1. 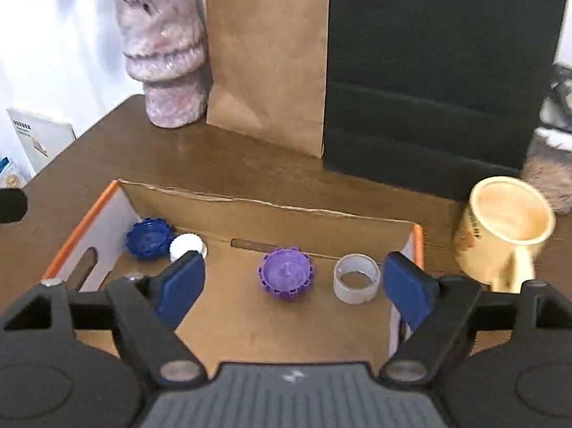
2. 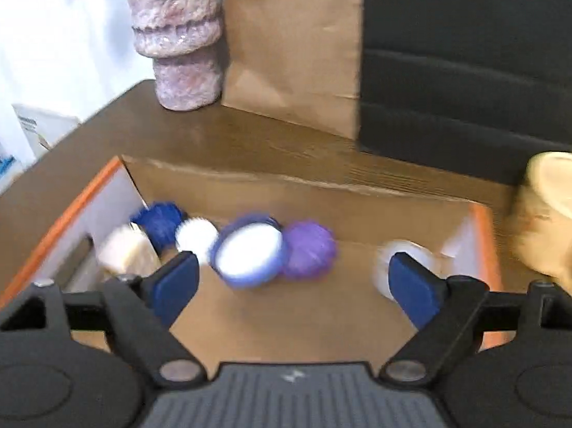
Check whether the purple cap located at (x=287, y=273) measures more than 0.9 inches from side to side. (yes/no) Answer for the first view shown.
Yes.

